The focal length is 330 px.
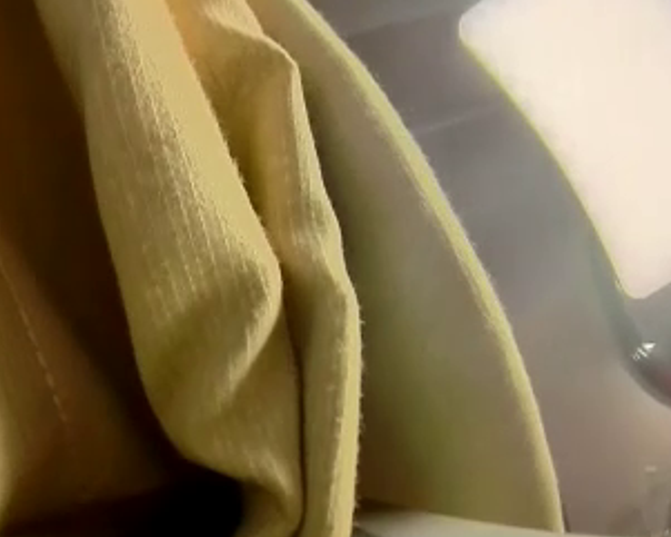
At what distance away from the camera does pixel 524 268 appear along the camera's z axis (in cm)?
38.6

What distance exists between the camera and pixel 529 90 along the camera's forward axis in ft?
1.22

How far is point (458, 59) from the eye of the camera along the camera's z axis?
40.8 centimetres

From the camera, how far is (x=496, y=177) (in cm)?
40.6

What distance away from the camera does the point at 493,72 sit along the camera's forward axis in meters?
0.38

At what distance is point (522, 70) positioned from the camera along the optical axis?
1.218ft

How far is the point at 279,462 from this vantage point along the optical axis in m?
0.07
